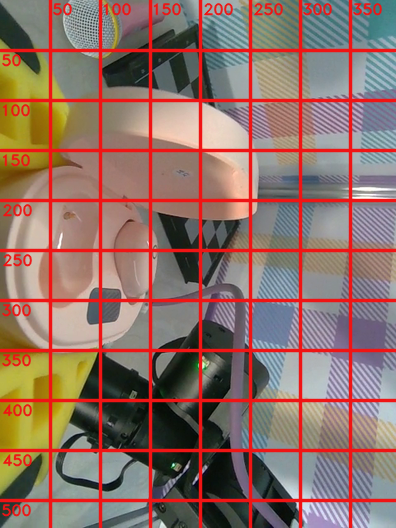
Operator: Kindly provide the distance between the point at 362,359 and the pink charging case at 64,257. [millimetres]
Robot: ~675 mm
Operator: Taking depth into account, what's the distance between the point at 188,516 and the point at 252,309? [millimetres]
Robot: ~551 mm
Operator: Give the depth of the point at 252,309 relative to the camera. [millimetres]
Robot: ~740 mm
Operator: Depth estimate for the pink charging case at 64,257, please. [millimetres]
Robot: ~65 mm
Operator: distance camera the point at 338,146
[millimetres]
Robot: ~671 mm
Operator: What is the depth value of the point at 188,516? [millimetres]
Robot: ~208 mm
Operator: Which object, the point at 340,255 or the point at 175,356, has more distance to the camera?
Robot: the point at 340,255
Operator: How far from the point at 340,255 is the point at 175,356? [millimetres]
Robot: ~587 mm
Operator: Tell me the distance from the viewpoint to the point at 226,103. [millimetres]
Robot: ~654 mm
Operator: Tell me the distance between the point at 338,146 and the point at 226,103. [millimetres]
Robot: ~250 mm
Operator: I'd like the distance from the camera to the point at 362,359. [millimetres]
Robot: ~614 mm
